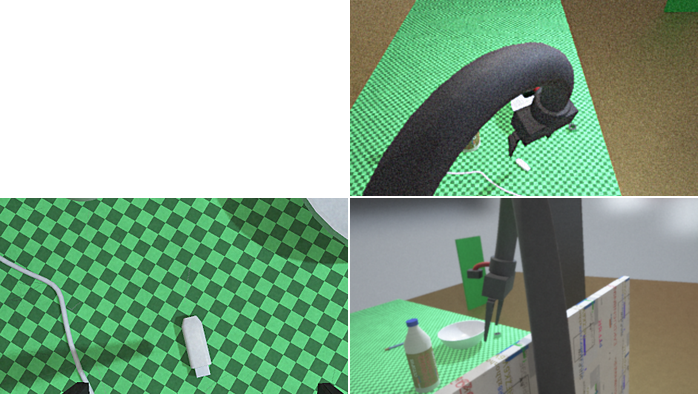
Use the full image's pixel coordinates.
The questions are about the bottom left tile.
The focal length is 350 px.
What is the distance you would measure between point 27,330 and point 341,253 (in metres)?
0.263

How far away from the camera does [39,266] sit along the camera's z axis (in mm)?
297

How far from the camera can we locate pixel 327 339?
0.874 ft

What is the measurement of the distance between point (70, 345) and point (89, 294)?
0.141ft

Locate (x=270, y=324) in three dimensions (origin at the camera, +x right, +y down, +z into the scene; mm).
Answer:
(77, 23, 272)

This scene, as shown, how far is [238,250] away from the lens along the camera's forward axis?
28.3cm

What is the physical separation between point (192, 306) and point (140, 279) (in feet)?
0.159

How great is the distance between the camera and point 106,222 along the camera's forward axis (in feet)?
0.973

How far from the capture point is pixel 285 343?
0.269 meters

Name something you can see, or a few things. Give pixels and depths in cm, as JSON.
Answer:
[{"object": "plug", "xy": [196, 346], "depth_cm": 26.5}]

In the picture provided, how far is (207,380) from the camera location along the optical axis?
0.271 meters

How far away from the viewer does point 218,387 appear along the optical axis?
10.61 inches

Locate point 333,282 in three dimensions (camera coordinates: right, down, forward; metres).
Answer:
(0.128, -0.011, 0.272)

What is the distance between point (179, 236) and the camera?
28.9cm
